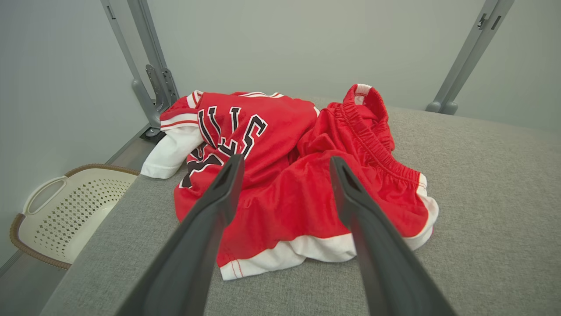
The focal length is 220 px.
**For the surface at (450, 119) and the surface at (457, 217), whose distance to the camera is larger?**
The surface at (450, 119).

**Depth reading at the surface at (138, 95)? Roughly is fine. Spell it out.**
Seven hundred twenty-two millimetres.

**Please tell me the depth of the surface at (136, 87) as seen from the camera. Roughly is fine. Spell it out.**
Seven hundred six millimetres.

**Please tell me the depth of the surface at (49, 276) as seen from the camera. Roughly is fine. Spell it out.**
Four hundred ninety-nine millimetres.

